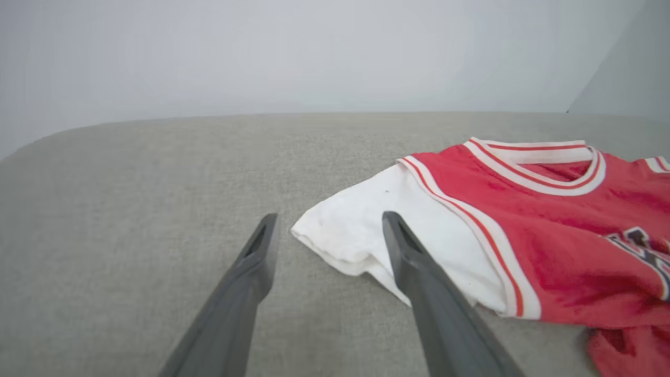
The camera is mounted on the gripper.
The point at (230, 313) is how far from the camera in millimetres?
Answer: 64 mm
What's the camera depth reading for the point at (75, 254) in millimetres?
Answer: 187 mm
What's the depth of the point at (424, 72) in this frame in millimetres?
Answer: 471 mm
The point at (176, 231) or the point at (177, 284), farther from camera?
Answer: the point at (176, 231)
depth of the point at (344, 34)
Report lengths in millimetres.
Answer: 404 mm
Quick check: how far is the point at (113, 256) from the point at (230, 313) in millimetres?
Answer: 184 mm
At what distance from the camera does the point at (113, 256) appear in millimetres?
Answer: 185 mm
